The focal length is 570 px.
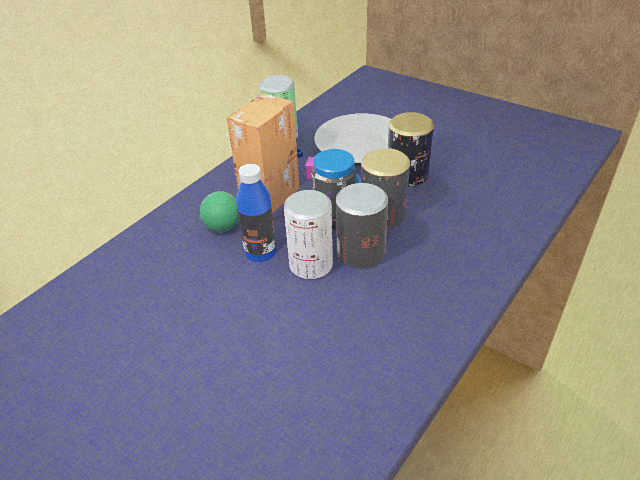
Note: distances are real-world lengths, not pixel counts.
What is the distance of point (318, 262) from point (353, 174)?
153 millimetres

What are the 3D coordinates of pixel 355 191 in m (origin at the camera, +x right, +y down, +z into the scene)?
(0.051, -0.070, 0.822)

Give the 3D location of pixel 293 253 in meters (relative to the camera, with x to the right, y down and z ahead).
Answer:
(-0.038, 0.019, 0.820)

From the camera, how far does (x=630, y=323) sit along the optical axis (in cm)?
177.9

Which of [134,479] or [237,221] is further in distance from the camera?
[237,221]

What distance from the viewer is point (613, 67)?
1.090m

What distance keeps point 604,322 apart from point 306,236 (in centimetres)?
135.6

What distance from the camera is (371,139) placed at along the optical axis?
3.684 feet

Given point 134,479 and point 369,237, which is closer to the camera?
point 134,479

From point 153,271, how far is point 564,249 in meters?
0.976

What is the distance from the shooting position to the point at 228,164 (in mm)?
1084

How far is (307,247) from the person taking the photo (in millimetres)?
799

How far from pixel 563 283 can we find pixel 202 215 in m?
0.959

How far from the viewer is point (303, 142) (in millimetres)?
1132

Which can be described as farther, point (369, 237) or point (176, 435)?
point (369, 237)

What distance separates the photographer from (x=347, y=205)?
0.799 m

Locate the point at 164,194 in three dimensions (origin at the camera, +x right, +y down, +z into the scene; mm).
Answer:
(-654, -192, 2356)

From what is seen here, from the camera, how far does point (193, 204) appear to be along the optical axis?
994mm

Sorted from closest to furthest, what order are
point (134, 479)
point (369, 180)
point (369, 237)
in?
point (134, 479) → point (369, 237) → point (369, 180)

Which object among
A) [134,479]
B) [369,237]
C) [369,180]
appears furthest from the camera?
[369,180]

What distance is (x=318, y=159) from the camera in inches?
34.47

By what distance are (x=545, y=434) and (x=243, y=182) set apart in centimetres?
115.6

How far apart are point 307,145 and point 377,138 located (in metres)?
0.138
